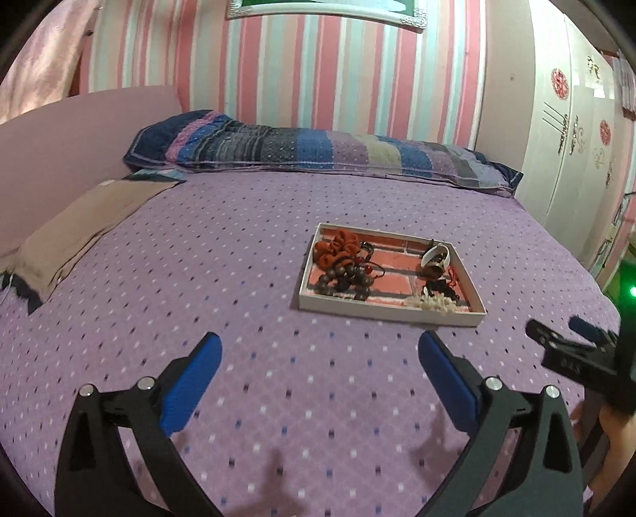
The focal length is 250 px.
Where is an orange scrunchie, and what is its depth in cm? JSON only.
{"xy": [345, 245], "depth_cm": 48.8}
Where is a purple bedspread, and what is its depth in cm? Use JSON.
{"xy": [213, 253], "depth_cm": 50.0}
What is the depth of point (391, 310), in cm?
36.6
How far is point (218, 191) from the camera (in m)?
0.798
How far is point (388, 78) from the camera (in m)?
1.265
